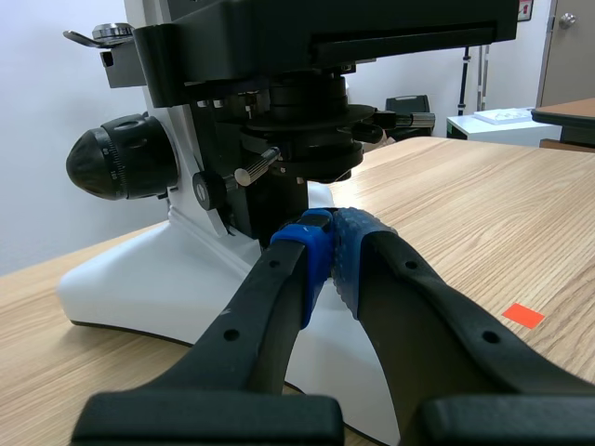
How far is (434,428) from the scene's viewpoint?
4.2 cm

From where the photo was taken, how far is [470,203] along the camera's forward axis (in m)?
0.42

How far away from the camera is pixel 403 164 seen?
1.897 feet

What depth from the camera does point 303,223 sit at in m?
0.12

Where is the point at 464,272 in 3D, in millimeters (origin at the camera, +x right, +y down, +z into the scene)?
(134, 35, 298)

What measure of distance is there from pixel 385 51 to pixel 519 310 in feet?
0.71

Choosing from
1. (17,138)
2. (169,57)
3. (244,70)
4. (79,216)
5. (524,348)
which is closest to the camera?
(524,348)

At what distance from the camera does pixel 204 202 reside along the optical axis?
207 millimetres

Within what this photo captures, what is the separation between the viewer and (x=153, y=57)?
108 millimetres

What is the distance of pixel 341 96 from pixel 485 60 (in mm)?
2674

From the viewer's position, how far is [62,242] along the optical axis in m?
1.14

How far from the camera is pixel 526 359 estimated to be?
61 millimetres

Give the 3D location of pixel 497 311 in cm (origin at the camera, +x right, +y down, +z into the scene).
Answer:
(13.6, 5.7, 25.1)

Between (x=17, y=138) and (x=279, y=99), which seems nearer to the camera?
(x=279, y=99)

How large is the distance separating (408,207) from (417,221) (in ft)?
0.13

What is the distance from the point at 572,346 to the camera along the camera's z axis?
217 millimetres

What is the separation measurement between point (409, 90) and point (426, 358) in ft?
7.81

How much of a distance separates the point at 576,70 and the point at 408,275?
306.7 centimetres

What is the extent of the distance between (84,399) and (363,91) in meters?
2.04

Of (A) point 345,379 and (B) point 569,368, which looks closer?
(A) point 345,379

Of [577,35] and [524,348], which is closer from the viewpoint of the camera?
[524,348]

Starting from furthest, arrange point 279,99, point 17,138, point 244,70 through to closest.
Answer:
1. point 17,138
2. point 279,99
3. point 244,70

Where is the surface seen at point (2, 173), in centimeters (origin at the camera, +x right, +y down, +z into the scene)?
(-84.0, -15.9, 101.8)
